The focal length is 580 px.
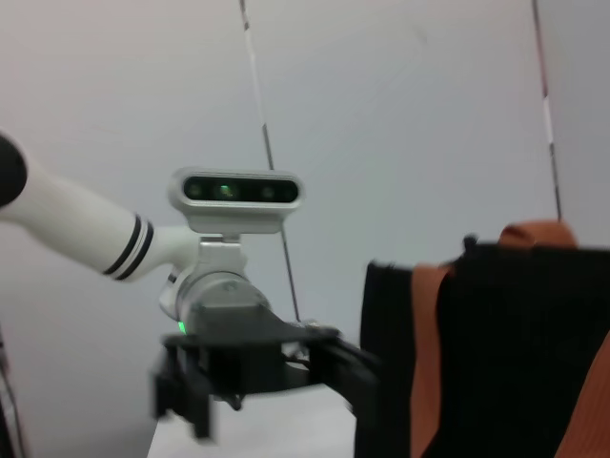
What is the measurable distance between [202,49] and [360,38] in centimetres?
20.9

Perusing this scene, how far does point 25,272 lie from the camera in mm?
780

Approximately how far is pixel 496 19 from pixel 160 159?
1.606 feet

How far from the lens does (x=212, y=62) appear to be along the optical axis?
0.761 metres

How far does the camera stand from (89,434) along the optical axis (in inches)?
32.07

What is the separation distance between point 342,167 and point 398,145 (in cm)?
8.4

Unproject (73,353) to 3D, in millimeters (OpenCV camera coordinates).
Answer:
(-326, 169, 799)

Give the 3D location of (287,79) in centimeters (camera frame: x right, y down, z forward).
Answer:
(-3.2, -20.1, 77.2)

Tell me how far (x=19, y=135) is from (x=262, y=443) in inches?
19.94

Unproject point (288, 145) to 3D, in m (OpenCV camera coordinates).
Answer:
(-0.032, -0.116, 0.784)

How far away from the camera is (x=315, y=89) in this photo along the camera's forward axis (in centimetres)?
77.7

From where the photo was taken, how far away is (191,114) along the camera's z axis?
76.9 cm

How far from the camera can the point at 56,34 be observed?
2.433ft

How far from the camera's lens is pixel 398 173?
0.804 metres

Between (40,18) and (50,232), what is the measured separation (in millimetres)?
422

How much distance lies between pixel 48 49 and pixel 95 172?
164 mm

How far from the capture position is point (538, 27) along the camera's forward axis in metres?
0.793

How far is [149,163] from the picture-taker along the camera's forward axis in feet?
2.538
